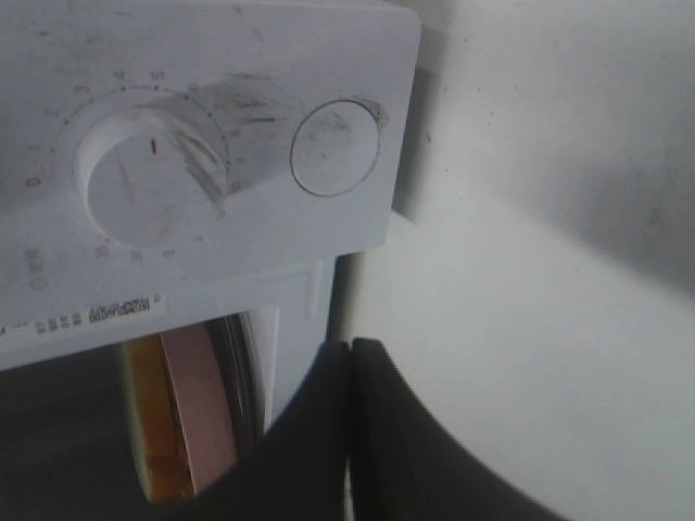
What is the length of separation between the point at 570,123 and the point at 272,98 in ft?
0.294

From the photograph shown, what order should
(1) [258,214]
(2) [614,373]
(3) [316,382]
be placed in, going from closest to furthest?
(3) [316,382]
(2) [614,373]
(1) [258,214]

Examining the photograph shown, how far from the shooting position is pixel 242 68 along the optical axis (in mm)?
157

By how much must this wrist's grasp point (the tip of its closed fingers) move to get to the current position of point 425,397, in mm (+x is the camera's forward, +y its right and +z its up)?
(129, 35, -41)

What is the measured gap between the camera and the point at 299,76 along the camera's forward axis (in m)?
0.167

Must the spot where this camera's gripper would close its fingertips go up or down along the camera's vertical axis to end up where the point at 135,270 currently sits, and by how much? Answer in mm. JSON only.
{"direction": "up", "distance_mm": 21}

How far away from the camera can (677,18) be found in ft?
0.431

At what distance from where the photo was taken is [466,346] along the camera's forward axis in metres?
0.218

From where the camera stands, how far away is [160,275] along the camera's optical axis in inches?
6.96

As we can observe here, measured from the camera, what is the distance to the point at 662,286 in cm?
14.5

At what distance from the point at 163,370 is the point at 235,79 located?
0.232 metres

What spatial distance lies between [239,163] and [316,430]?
0.109 meters

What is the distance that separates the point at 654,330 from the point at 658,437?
31 millimetres

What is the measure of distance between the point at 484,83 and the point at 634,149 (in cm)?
5.9

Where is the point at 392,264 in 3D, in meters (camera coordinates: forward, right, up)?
(0.253, 0.021, -0.012)

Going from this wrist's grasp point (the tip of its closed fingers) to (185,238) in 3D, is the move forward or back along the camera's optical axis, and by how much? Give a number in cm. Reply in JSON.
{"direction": "forward", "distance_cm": 3.5}

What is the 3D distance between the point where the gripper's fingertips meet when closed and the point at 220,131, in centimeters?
8.5

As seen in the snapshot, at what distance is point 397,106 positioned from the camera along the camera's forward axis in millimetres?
193

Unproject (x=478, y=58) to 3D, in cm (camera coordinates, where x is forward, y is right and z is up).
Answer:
(18.8, 4.5, 6.3)

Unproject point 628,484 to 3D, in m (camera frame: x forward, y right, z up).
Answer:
(0.165, 0.085, -0.074)

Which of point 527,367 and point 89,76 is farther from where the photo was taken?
point 527,367

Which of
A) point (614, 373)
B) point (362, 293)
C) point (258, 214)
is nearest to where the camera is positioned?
point (614, 373)

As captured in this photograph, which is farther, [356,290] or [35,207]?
[356,290]

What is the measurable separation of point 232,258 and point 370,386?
10.6 centimetres

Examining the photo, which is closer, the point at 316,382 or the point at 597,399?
the point at 316,382

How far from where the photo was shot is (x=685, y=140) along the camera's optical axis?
5.29 inches

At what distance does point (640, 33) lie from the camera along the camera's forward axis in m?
0.140
